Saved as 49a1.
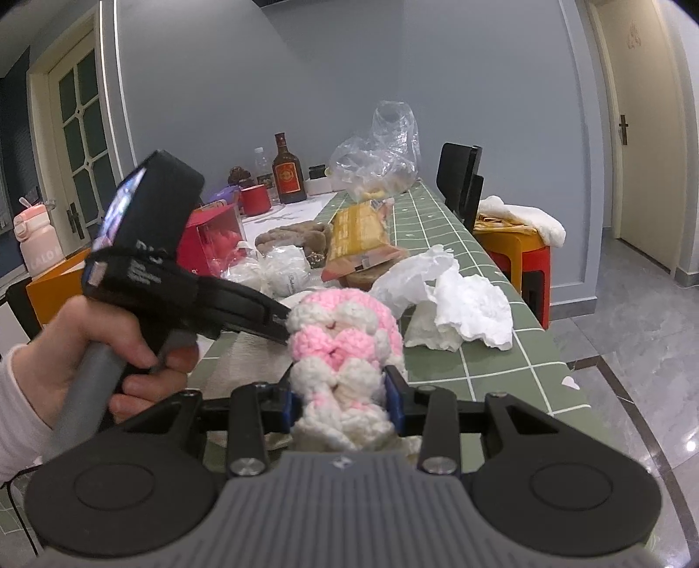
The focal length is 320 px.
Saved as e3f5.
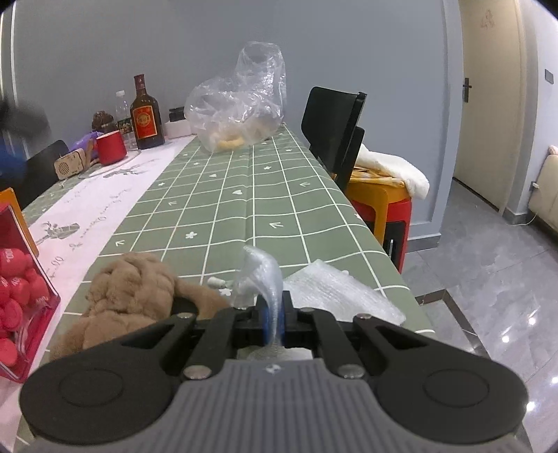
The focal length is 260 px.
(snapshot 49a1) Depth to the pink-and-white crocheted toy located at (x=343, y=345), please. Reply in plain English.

Looking through the camera, the pink-and-white crocheted toy located at (x=343, y=345) is about 12 centimetres away.

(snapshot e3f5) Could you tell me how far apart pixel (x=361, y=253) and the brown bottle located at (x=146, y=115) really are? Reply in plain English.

As the crow flies, pixel (x=361, y=253) to the brown bottle located at (x=146, y=115) is 78 centimetres.

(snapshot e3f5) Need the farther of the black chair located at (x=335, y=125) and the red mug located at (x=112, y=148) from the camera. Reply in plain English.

Of the black chair located at (x=335, y=125) and the red mug located at (x=112, y=148), the more distant from the viewpoint is the red mug.

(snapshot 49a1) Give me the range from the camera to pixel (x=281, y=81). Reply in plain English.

In camera coordinates, pixel (x=281, y=81) has a depth of 107 centimetres.

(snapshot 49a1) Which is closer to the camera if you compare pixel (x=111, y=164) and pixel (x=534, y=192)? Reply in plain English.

In the comparison between pixel (x=111, y=164) and pixel (x=534, y=192), the closer to the camera is pixel (x=534, y=192).

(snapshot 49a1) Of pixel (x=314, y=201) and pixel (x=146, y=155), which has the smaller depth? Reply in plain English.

Between pixel (x=314, y=201) and pixel (x=146, y=155), the one closer to the camera is pixel (x=314, y=201).

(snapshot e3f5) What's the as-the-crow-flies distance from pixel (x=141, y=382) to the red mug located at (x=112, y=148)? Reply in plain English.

The 3D distance between pixel (x=141, y=382) and the red mug located at (x=112, y=148) comes to 79 centimetres.

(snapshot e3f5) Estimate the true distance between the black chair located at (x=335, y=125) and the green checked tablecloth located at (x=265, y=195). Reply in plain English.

The actual distance between the black chair located at (x=335, y=125) and the green checked tablecloth located at (x=265, y=195) is close to 26 centimetres.

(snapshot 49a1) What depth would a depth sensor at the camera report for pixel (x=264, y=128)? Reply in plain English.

From the lens, pixel (x=264, y=128) is about 116 centimetres away.

